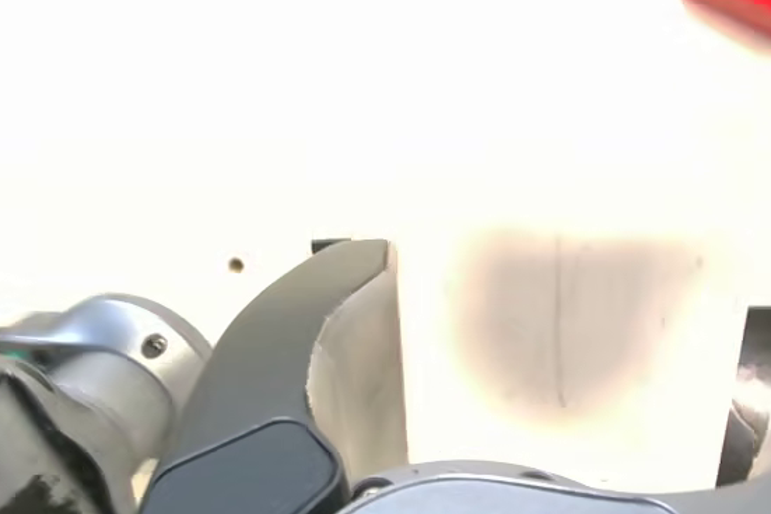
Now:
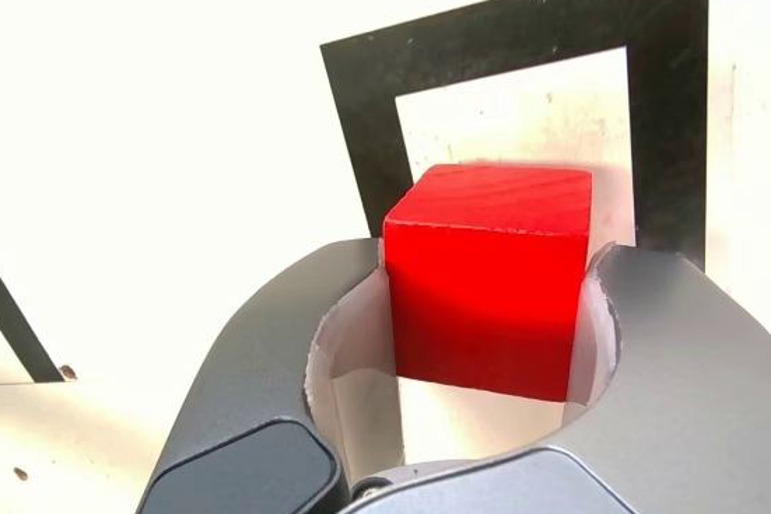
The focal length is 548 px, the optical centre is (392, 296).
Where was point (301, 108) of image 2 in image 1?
[713, 343]
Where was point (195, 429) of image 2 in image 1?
on the gripper
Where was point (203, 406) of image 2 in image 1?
on the gripper
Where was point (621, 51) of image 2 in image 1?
out of view
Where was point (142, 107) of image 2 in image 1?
[587, 323]
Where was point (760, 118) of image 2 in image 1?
out of view
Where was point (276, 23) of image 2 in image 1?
[720, 295]
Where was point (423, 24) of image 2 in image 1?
out of view
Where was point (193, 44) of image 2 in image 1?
[651, 295]
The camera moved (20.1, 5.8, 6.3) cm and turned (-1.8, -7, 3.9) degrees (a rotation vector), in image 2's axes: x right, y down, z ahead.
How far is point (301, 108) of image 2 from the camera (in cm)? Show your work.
Same point in image 1: (713, 343)
Lens distortion: small
Without the rotation = (713, 343) rotated by (1.8, 7, -3.9) degrees = (812, 303)
Disparity in x = 812 - 301 = 511 px
Pixels from centre = 812 - 392 = 420 px
Depth = (focal length · move right - pixels from centre · move ahead) / disparity = (548 · 20.1 - 420 · 6.3) / 511 = (11014.8 - 2646) / 511 = 8368.8 / 511 = 16.4 cm
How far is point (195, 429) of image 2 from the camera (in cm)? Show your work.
Same point in image 1: it moves with the camera, so can't triangulate
Depth by eye ≈ 7.5 cm
